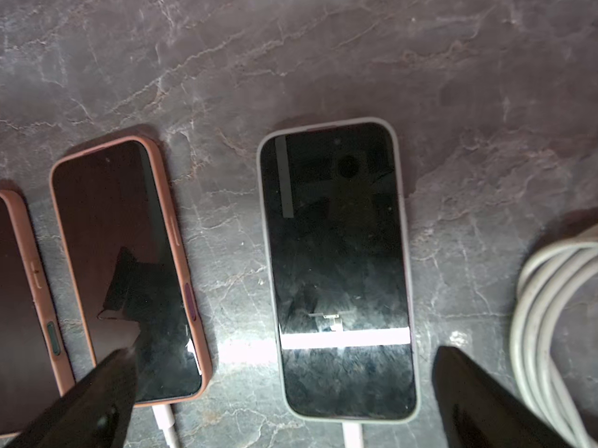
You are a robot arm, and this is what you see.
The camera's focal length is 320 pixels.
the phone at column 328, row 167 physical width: 3 inches
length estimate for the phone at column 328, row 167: 6 inches
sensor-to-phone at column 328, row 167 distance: 7 inches
